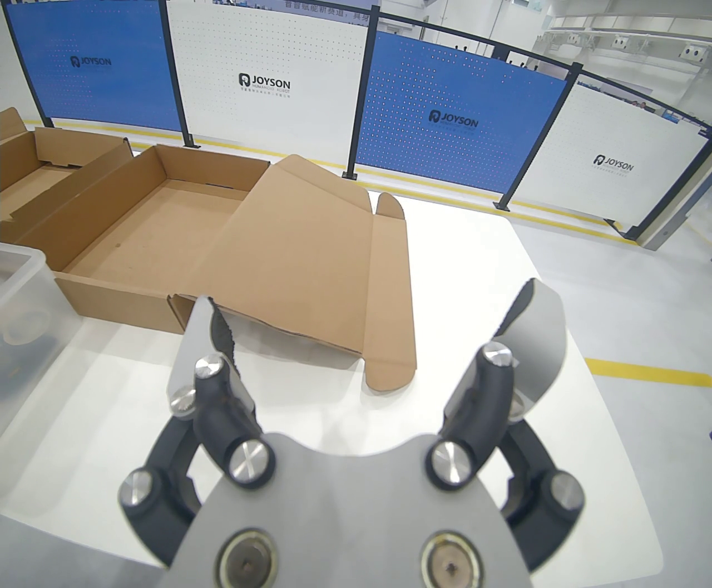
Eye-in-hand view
sensor-to-spot at (213, 481) distance (cm): 21
the spot at (332, 167) distance to camera (cm): 248
the spot at (374, 32) or the spot at (248, 117) in front: spot at (374, 32)
